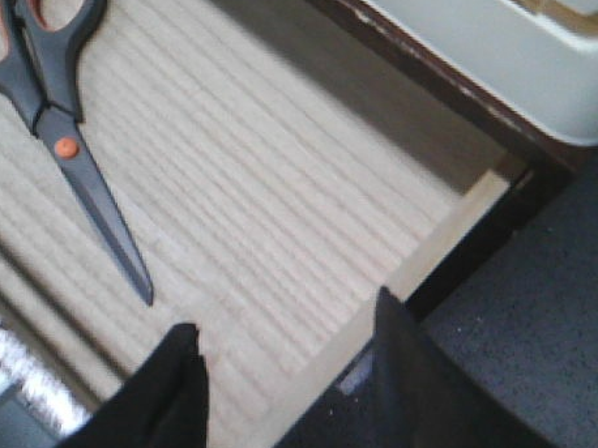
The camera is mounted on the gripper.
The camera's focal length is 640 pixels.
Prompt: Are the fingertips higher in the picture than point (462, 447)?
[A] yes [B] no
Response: [A] yes

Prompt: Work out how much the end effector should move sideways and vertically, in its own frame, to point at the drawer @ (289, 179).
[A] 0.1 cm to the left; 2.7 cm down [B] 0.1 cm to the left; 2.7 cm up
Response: [A] 0.1 cm to the left; 2.7 cm down

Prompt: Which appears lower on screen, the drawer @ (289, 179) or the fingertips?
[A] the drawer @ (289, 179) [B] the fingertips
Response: [B] the fingertips

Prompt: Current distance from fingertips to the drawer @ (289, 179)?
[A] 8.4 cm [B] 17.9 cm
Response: [B] 17.9 cm

